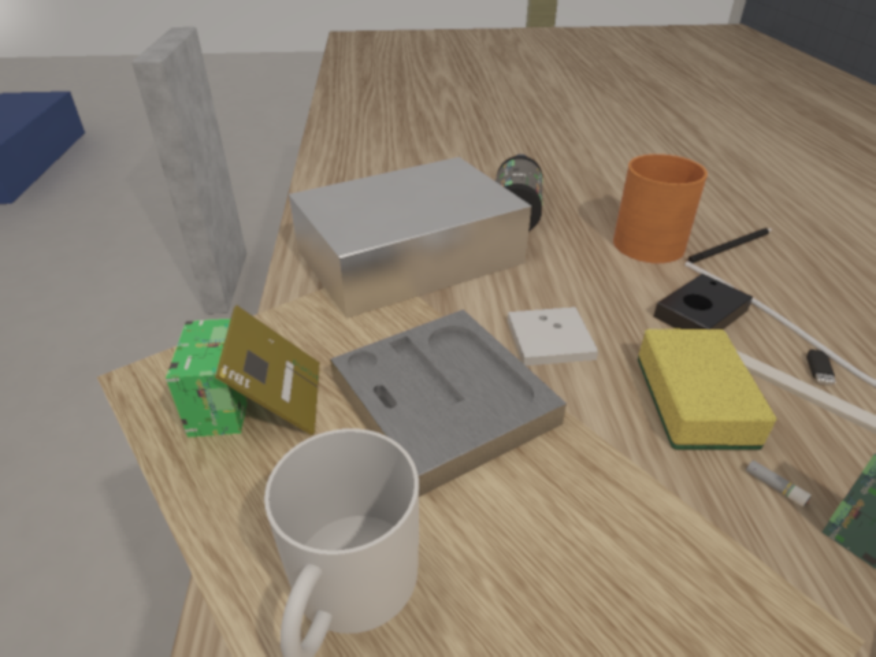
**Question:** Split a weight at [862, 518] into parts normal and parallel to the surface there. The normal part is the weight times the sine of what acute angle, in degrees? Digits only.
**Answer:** 0

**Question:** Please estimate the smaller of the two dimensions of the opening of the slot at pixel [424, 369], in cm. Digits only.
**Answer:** 2

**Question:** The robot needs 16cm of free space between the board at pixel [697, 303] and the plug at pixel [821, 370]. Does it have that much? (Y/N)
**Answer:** N.

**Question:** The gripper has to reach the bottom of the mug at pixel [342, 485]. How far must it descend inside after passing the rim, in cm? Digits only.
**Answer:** 9

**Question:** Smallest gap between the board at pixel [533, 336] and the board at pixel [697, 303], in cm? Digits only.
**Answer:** 8

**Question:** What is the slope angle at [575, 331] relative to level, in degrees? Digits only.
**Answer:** 0

